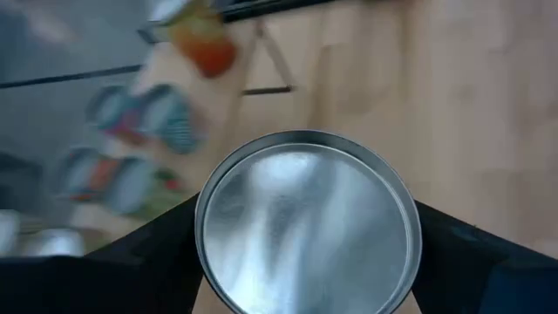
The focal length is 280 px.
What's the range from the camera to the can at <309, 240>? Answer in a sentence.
The distance between the camera and the can at <309, 240> comes out to 8.9 cm.
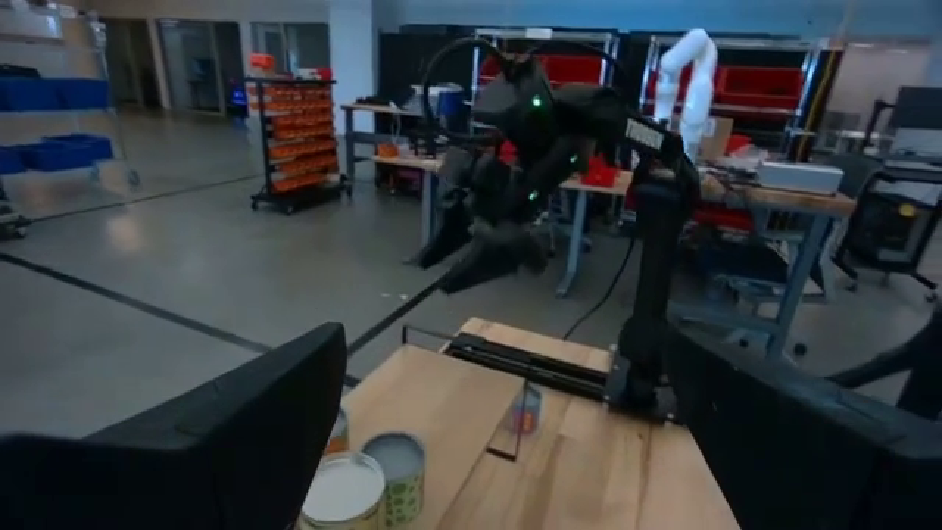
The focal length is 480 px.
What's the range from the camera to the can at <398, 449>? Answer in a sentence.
The distance between the camera and the can at <398, 449> comes out to 45.9 cm.
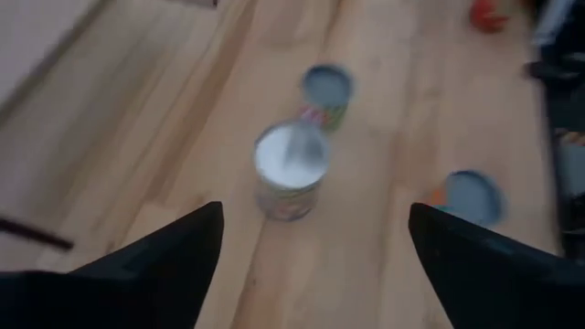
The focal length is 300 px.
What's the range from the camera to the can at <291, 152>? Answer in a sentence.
The distance between the camera and the can at <291, 152> comes out to 25.6 cm.
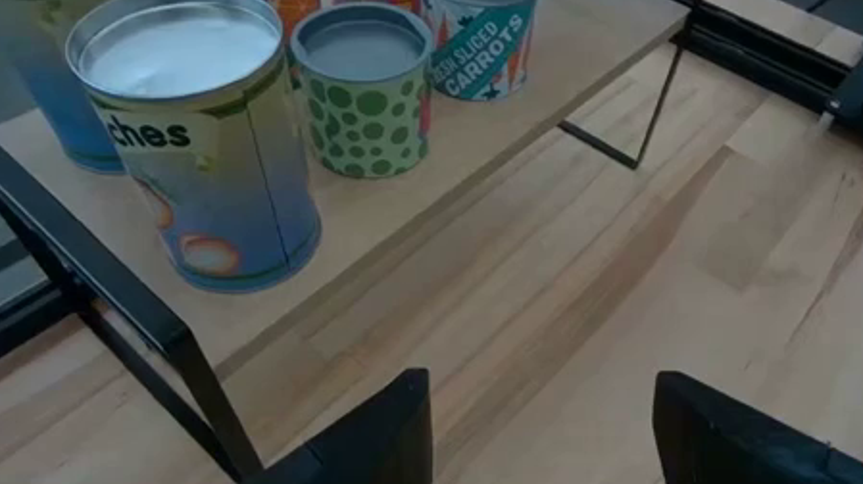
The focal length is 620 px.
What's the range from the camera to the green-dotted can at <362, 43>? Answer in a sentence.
The distance between the camera and the green-dotted can at <362, 43> comes out to 28.5 cm.
